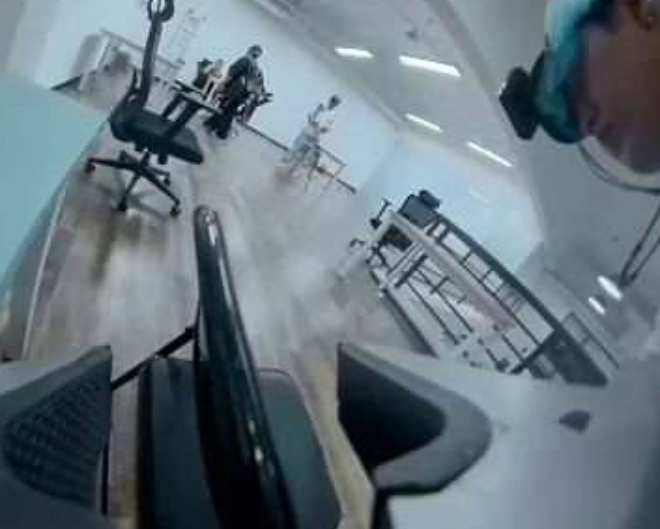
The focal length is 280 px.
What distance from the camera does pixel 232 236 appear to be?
2.05 meters

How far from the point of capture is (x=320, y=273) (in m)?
2.71

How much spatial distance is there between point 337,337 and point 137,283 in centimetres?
139.3

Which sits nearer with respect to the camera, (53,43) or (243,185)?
(53,43)

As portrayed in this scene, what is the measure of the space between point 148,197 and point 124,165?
10.96 inches

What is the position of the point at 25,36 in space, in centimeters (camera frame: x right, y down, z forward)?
(-134.6, -105.4, 52.0)

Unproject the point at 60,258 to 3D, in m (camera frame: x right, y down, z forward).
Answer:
(-1.056, 0.027, 0.803)

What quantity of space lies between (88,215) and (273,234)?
1737 millimetres

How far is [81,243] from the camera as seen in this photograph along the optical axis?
0.93 meters

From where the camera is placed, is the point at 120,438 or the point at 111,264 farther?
the point at 111,264

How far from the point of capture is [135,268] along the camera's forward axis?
1.11 m

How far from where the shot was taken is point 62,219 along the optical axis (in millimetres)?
916

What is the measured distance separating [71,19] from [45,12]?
4.110 ft

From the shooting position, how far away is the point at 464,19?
1.70 m

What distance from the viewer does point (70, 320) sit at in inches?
27.84

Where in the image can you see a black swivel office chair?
(148, 122)

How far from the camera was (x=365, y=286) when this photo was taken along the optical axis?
10.762 ft

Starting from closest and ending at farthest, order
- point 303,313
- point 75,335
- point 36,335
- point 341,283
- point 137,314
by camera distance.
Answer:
point 36,335
point 75,335
point 137,314
point 303,313
point 341,283
